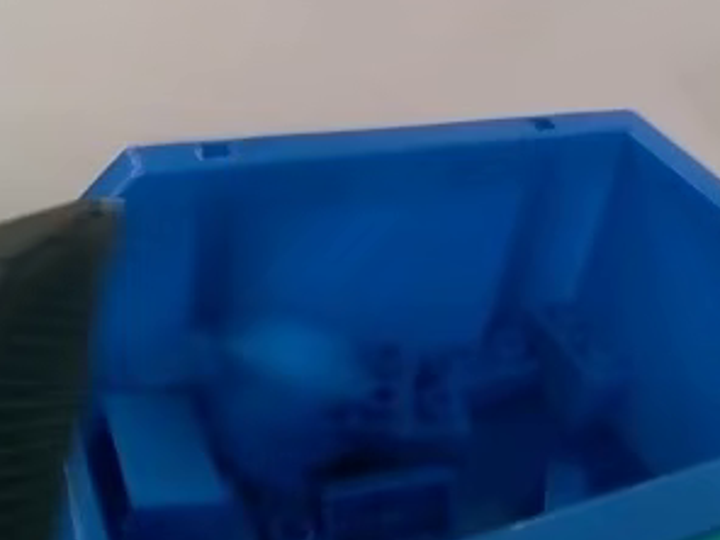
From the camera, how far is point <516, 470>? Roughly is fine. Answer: 252 millimeters
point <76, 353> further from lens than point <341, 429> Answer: No
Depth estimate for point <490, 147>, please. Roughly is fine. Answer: 238 millimeters
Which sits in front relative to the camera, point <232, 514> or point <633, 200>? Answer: Point <232, 514>
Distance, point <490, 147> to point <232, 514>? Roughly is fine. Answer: 105 millimeters
